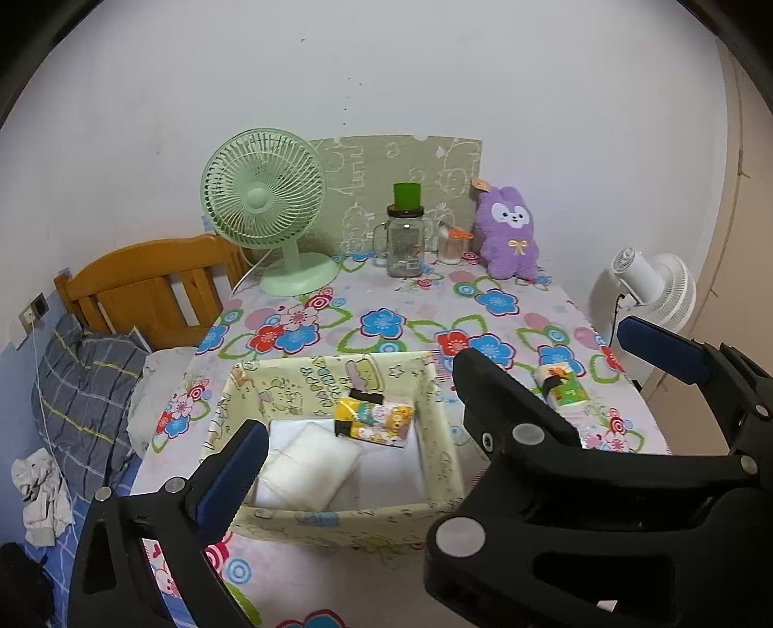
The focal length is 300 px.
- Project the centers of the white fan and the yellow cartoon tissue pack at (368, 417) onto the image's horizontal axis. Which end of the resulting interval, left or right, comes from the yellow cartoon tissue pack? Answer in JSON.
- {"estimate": "left"}
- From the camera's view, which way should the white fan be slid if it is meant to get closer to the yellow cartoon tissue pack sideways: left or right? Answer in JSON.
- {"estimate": "left"}
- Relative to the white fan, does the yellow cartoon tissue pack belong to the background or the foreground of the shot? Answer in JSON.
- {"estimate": "the foreground"}
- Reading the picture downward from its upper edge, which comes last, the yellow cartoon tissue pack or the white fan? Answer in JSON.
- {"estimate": "the yellow cartoon tissue pack"}
